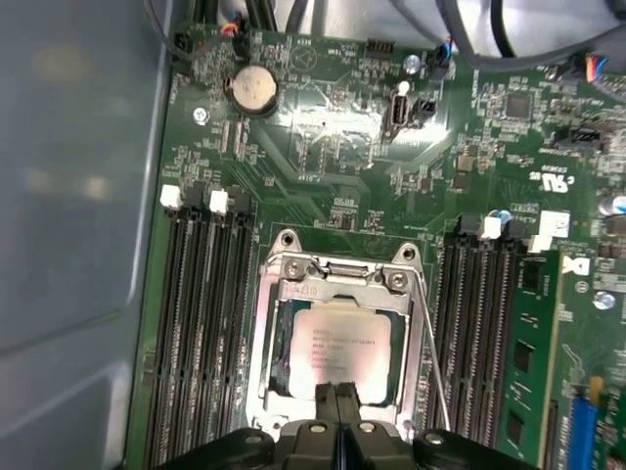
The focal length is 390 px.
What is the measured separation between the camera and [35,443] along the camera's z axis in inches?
4.71

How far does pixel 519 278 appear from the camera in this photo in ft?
0.56

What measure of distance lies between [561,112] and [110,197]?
7.90 inches

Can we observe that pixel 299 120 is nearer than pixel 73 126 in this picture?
No

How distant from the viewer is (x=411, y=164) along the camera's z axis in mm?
179

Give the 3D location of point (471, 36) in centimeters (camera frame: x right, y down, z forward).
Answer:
(8.0, -10.1, 19.2)

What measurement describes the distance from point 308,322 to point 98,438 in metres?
0.10

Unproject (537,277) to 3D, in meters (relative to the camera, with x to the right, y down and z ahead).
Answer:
(0.093, 0.016, 0.158)

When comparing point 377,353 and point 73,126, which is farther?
point 377,353

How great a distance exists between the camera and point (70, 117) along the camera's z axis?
0.12m

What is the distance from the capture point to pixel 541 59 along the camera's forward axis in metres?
0.17

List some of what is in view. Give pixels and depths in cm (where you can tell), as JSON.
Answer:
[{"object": "motherboard", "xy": [323, 147], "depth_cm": 17.9}, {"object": "cpu", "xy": [342, 343], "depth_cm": 16.9}, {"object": "thin wire lever", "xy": [432, 343]}]

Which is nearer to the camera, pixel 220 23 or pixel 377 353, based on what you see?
pixel 377 353

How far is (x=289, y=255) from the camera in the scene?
174mm

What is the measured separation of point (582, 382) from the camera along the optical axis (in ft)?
0.58

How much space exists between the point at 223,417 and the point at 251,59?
165mm

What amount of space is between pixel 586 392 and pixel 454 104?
0.15m

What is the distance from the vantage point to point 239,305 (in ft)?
0.58
